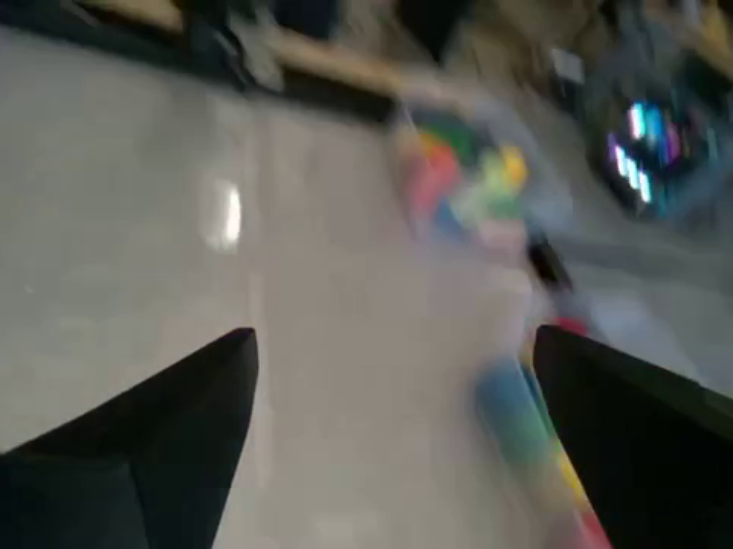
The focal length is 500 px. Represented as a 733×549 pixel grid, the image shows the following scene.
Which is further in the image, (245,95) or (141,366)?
(245,95)

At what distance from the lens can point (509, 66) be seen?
151.60 inches

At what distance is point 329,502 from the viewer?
0.921ft

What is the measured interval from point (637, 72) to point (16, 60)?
3654 millimetres

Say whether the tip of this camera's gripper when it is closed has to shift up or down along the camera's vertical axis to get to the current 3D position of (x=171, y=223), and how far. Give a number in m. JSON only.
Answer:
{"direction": "up", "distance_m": 0.058}

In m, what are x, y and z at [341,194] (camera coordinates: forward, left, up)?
(0.488, 0.025, 0.079)

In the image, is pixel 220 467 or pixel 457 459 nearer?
pixel 220 467

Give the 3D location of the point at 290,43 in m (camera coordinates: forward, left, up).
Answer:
(0.661, 0.102, 0.311)

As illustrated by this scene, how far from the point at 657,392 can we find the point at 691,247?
334.9 centimetres

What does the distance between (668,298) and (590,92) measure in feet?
6.037

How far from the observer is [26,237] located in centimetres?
32.0

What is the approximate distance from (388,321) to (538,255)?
21.8 cm

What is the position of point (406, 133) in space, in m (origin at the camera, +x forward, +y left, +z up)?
(0.535, -0.043, 0.152)

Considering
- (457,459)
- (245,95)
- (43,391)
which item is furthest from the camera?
(245,95)

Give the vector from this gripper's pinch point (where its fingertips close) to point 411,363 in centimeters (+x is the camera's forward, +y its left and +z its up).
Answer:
(26.4, -2.7, -4.9)

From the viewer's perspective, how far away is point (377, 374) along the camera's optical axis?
35.5cm

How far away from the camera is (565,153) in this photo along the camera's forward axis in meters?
3.177

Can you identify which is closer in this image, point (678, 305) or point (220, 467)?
point (220, 467)

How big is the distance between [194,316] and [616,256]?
251.4 centimetres

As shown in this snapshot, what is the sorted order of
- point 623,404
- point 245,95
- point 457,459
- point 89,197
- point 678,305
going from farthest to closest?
point 678,305
point 245,95
point 89,197
point 457,459
point 623,404

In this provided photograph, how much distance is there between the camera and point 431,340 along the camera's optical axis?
1.307ft

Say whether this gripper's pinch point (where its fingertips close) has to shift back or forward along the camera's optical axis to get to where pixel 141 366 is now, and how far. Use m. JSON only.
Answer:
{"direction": "forward", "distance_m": 0.182}

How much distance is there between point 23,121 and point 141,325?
0.224m

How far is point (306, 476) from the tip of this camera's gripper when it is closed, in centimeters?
20.6

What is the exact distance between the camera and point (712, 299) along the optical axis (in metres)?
2.507

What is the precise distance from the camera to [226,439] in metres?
0.086

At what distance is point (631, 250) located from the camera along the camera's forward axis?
8.413 ft
